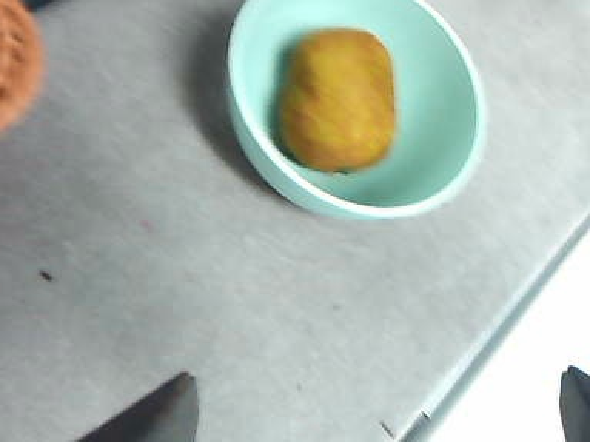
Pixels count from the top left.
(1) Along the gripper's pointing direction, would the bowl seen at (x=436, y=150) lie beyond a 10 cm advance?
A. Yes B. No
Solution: A.
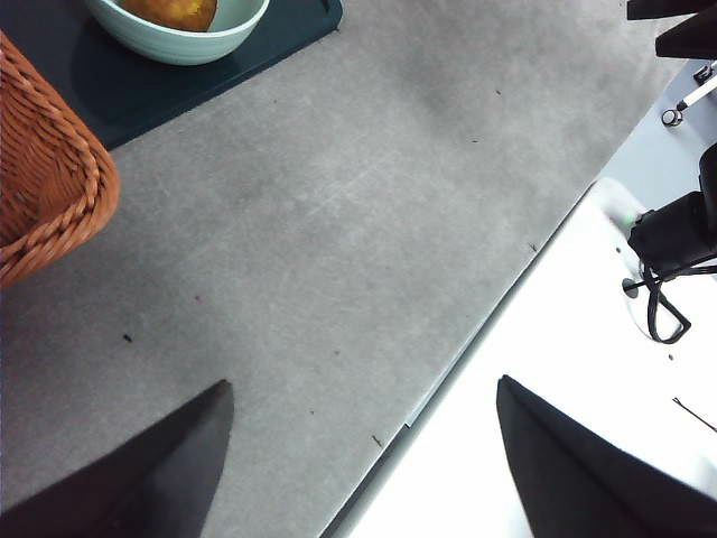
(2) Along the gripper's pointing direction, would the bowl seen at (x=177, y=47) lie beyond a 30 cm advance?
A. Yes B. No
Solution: B.
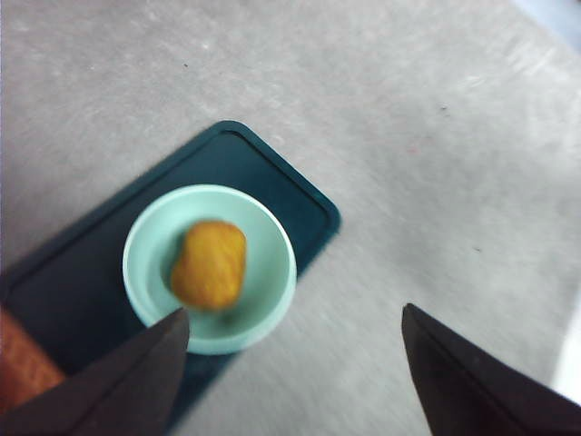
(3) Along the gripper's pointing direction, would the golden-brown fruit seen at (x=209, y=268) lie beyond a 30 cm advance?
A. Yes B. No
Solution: B.
